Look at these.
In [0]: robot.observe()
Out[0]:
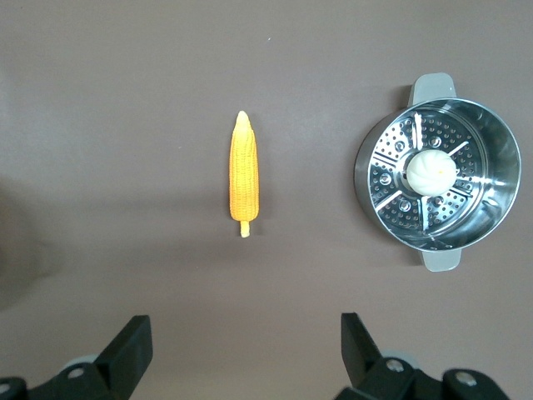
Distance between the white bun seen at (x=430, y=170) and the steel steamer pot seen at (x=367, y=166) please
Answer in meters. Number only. 0.112
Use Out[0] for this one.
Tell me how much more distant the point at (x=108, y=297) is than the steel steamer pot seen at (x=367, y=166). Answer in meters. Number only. 0.092
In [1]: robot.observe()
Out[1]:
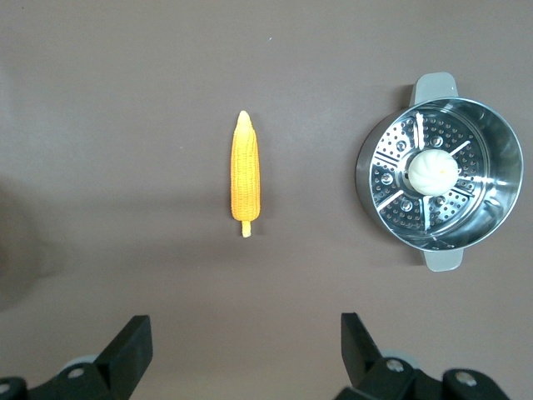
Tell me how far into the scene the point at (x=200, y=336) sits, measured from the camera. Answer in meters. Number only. 0.610
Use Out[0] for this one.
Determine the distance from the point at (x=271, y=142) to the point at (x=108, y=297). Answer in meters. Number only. 0.417
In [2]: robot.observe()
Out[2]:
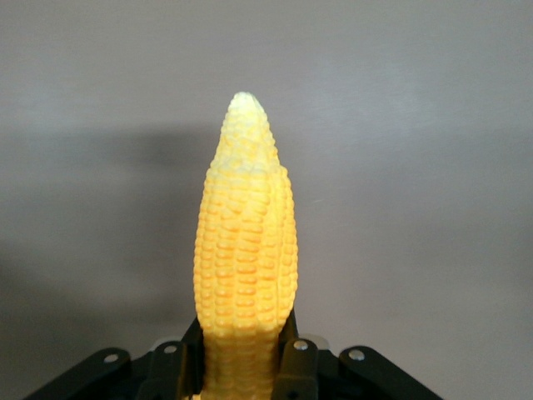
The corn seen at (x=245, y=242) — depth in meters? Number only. 0.126
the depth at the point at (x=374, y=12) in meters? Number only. 0.266
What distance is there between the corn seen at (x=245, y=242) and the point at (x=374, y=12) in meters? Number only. 0.243
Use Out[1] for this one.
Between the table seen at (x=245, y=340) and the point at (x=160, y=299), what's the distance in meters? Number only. 0.178
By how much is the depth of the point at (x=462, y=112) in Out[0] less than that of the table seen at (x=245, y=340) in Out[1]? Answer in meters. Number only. 0.097
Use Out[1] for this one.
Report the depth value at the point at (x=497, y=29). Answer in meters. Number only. 0.538
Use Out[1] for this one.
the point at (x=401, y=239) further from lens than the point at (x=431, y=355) no
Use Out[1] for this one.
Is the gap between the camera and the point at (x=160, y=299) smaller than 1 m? yes
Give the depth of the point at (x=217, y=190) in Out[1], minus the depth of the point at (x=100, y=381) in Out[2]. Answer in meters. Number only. 0.476
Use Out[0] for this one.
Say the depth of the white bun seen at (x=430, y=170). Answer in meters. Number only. 0.523
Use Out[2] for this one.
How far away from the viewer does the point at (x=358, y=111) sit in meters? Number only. 0.283
